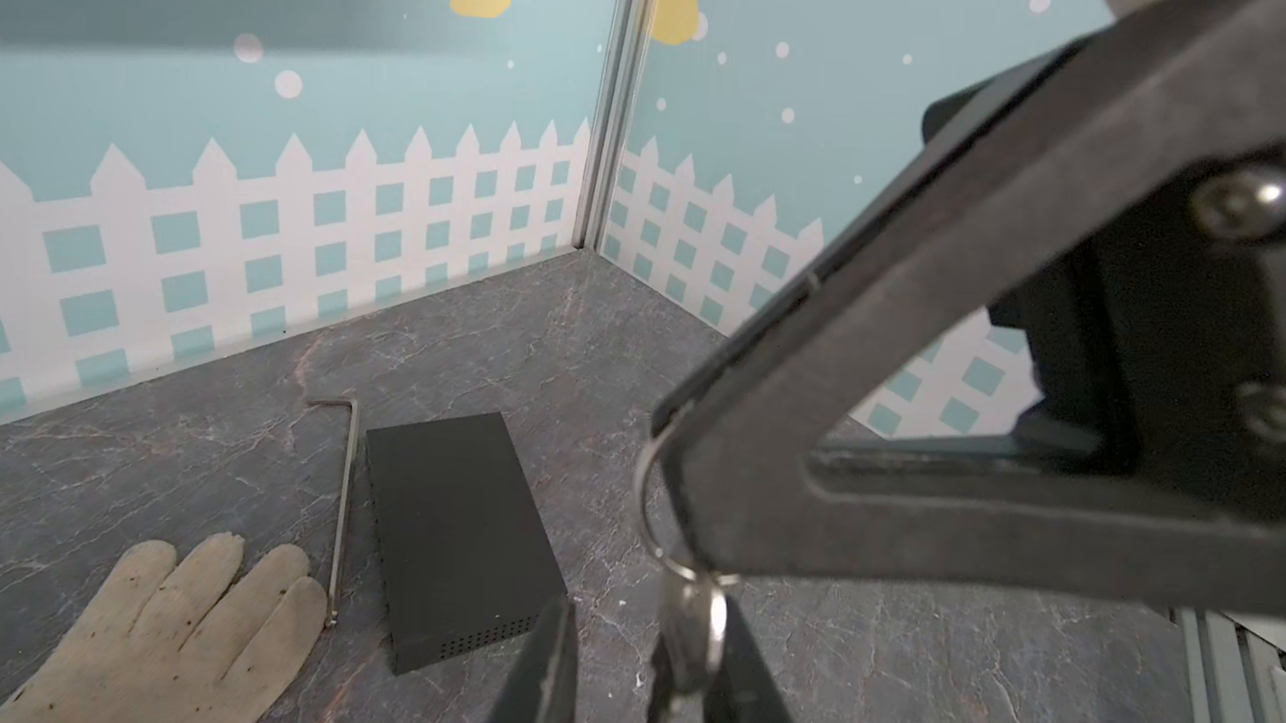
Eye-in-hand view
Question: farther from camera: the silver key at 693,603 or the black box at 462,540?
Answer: black box

